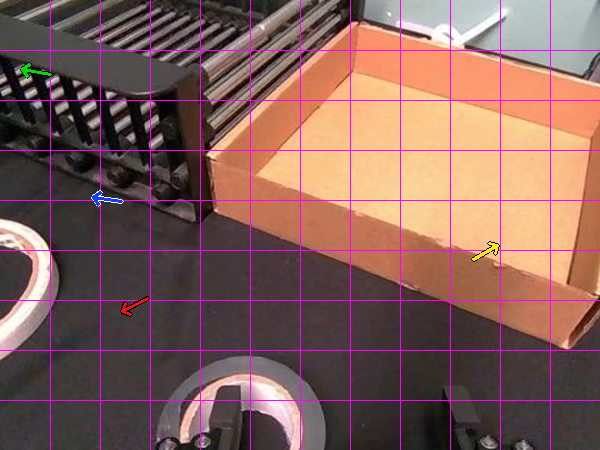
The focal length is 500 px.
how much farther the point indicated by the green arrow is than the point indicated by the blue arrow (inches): 3.2
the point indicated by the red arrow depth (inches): 9.3
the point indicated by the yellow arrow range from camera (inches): 10.8
